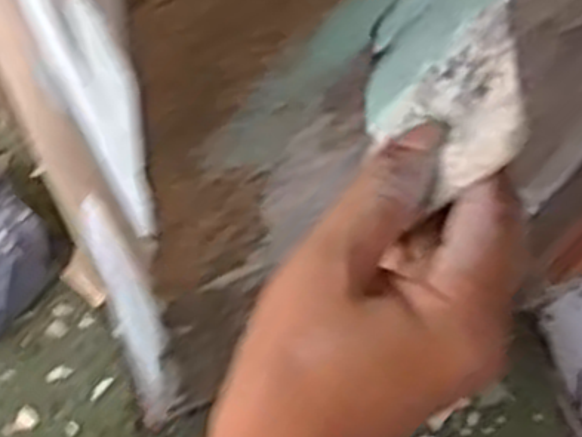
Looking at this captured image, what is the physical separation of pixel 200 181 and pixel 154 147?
88 millimetres

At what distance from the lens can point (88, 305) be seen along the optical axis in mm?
1397

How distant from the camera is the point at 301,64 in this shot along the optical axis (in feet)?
1.94

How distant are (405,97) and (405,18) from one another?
0.04 m

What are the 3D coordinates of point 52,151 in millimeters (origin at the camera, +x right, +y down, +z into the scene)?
(-304, -85, 1461)

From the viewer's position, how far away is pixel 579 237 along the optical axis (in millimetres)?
1304

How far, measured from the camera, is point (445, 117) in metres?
0.40

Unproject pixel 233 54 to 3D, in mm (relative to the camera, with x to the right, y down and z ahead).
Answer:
(-27, -76, 539)

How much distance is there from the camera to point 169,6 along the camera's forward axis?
46.7cm

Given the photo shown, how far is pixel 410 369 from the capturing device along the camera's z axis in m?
0.37

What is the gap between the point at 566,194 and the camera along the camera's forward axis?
1188 mm

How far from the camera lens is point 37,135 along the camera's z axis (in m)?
1.47

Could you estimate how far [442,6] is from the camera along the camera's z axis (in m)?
0.43

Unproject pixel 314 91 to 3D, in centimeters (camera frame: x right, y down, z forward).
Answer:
(1.2, -6.9, 63.3)
